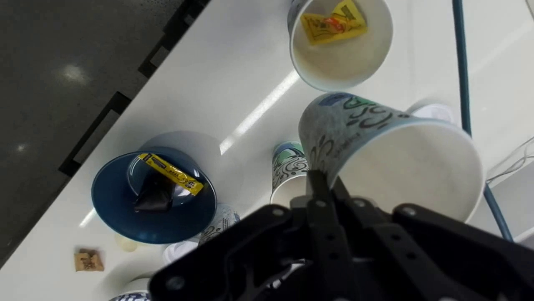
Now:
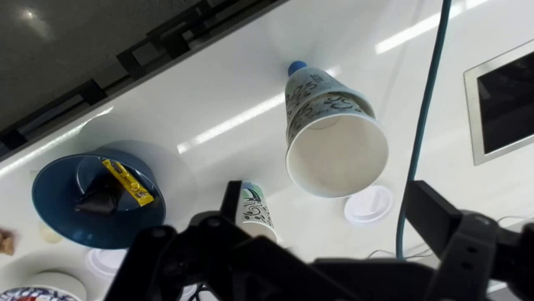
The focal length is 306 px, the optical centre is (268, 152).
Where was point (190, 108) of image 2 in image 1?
[207, 83]
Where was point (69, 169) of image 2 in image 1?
[120, 176]
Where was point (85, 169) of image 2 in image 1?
[134, 173]
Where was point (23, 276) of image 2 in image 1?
[118, 287]
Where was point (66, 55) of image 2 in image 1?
[104, 92]
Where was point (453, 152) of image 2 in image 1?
[513, 39]
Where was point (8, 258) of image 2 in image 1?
[101, 274]
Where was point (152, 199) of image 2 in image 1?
[201, 186]
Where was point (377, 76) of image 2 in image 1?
out of view
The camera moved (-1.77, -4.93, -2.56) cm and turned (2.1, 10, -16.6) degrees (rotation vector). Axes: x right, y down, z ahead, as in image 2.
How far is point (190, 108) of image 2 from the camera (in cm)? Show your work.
Same point in image 1: (207, 83)
Lens distortion: small
With the camera's turn undone = (207, 83) rotated by (-2.1, -10, 16.6) degrees = (173, 69)
Parallax in y = 69 - 108 = -39 px
Pixels from centre = 69 - 152 = -83 px
Depth = (focal length · move down - pixels from centre · move ahead) / parallax = (306 · (-4.93) - (-83) · (-2.56)) / (-39) = (-1508.58 - 212.48) / (-39) = -1721.06 / (-39) = 44.1 cm
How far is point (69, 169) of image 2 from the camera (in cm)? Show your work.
Same point in image 1: (120, 176)
Lens distortion: small
With the camera's turn undone = (120, 176) rotated by (-2.1, -10, 16.6) degrees = (45, 134)
Parallax in y = 134 - 169 = -35 px
Pixels from centre = 134 - 152 = -18 px
Depth = (focal length · move down - pixels from centre · move ahead) / parallax = (306 · (-4.93) - (-18) · (-2.56)) / (-35) = (-1508.58 - 46.08) / (-35) = -1554.66 / (-35) = 44.4 cm
